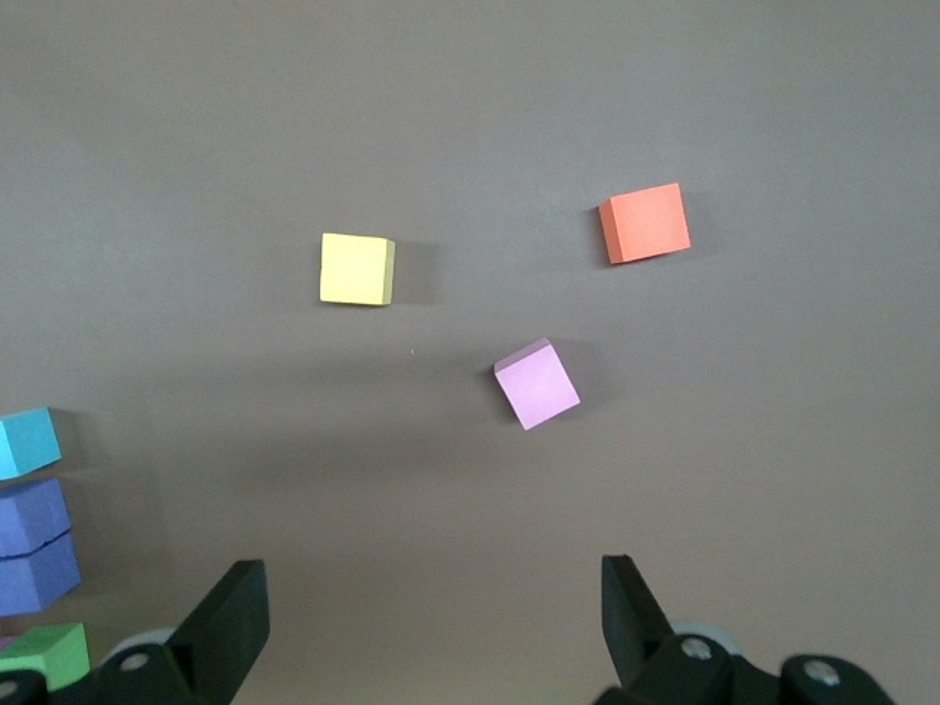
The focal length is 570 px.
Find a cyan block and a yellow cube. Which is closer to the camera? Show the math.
Cyan block: at (27, 434), depth ≈ 58.4 cm
Yellow cube: at (357, 270), depth ≈ 52.2 cm
Compare the depths: 52.2 < 58.4
Closer: yellow cube
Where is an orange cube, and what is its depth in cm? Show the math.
Location: (644, 221)
Endpoints: (637, 191), (651, 255)
Apparent span = √((651 - 637)² + (255 - 191)²) = 66 px
Actual span ≈ 5.9 cm
Distance from the camera = focal length × actual span / apparent span = 570 × 5.9 / 66 = 51.0 cm
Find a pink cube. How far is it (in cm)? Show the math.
Location: (536, 385)
Endpoints: (508, 398), (564, 368)
Apparent span = √((564 - 508)² + (398 - 368)²) = 64 px
Actual span ≈ 5.9 cm
Distance from the camera = focal length × actual span / apparent span = 570 × 5.9 / 64 = 52.5 cm
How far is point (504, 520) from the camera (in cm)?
61.2
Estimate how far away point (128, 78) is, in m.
0.566
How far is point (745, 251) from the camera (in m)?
0.564
